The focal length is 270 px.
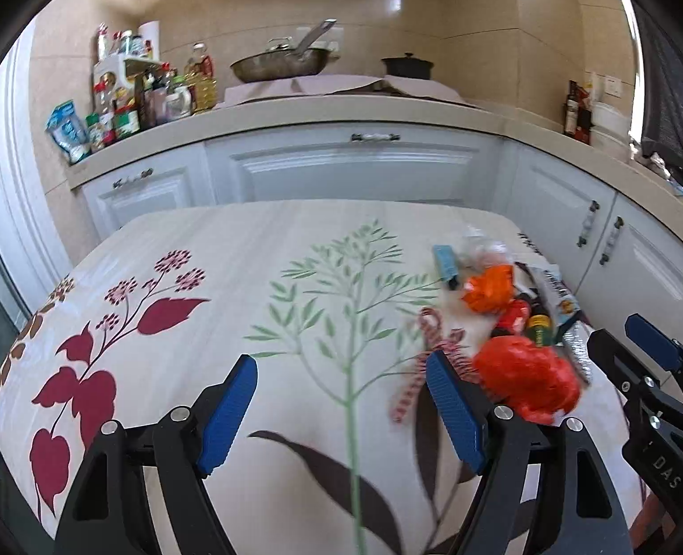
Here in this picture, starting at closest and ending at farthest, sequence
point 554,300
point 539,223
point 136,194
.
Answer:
point 554,300 → point 136,194 → point 539,223

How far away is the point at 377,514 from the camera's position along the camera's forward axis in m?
0.106

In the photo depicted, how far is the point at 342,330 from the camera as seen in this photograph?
0.217 meters

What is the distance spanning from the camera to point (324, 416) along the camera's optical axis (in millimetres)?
158

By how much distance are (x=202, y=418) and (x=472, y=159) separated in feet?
2.692

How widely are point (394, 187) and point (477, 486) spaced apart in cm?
66.9

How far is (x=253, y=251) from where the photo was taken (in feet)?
1.047

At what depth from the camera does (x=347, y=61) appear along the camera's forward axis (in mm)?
862

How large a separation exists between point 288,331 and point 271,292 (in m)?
0.056

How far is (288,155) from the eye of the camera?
0.574m

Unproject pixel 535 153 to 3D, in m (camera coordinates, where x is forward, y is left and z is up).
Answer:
(0.532, -0.511, 0.335)

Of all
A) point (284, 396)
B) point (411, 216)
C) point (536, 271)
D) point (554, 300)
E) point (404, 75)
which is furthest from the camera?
point (404, 75)

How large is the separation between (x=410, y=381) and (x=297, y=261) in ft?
0.590

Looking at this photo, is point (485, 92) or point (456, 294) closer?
point (456, 294)

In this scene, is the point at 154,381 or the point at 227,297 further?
the point at 227,297

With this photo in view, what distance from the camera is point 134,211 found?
1.727 feet

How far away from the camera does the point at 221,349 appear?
0.200 metres

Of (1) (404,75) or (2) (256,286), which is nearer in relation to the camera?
(2) (256,286)

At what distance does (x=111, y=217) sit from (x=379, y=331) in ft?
2.382

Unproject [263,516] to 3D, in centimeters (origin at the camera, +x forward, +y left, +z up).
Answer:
(10.2, 4.3, -13.1)

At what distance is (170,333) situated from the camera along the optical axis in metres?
0.211

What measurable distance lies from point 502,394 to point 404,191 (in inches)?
25.06

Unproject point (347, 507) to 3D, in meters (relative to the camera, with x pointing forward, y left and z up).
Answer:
(0.110, -0.004, -0.125)
